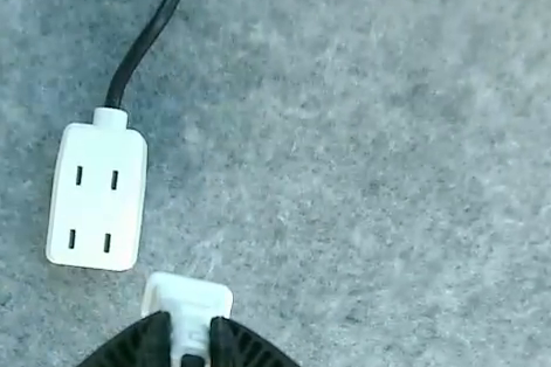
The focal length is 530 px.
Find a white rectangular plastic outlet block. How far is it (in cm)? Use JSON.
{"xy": [96, 196], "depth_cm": 18.6}
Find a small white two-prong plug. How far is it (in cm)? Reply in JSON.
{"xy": [188, 309], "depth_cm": 14.0}
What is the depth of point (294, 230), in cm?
20.9
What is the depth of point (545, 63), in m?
0.215
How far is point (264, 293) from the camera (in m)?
0.208
